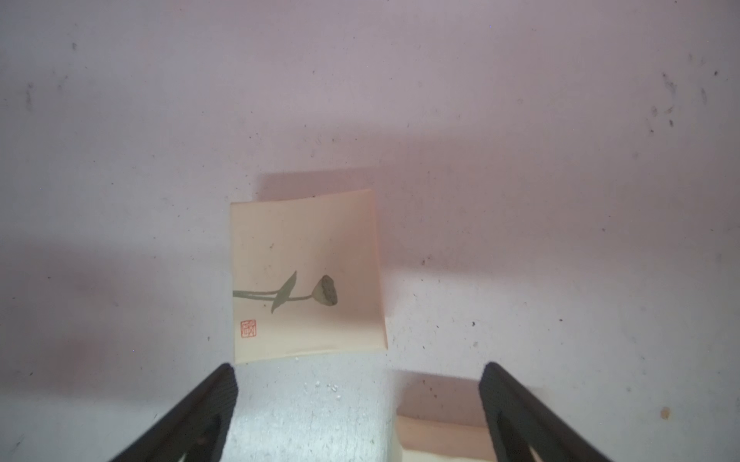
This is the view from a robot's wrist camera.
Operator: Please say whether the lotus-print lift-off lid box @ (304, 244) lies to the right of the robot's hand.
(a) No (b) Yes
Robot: a
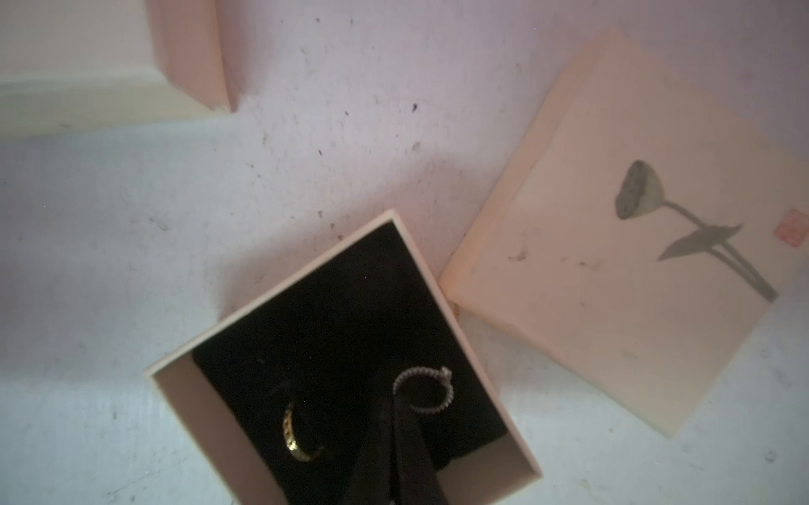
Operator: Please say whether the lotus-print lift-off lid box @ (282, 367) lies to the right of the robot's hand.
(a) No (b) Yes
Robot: a
